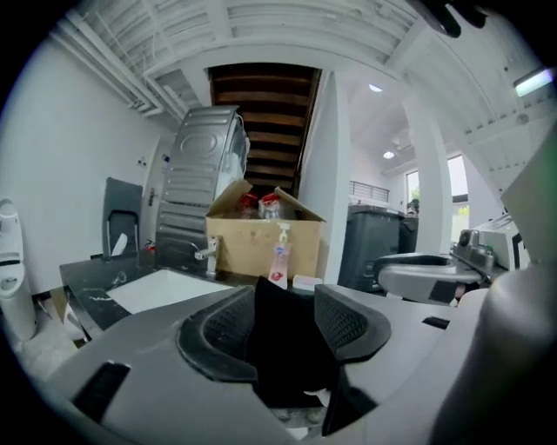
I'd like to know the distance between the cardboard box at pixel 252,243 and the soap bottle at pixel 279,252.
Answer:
Approximately 13.8 centimeters.
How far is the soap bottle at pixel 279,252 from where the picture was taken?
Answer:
Approximately 48.5 centimeters.
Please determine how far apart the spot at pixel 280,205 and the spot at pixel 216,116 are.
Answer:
Approximately 90.5 centimeters.
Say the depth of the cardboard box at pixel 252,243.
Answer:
Approximately 55.4 centimeters.
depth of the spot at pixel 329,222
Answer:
Approximately 85.9 centimeters.
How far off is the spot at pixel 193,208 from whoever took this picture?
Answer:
Approximately 81.1 centimeters.
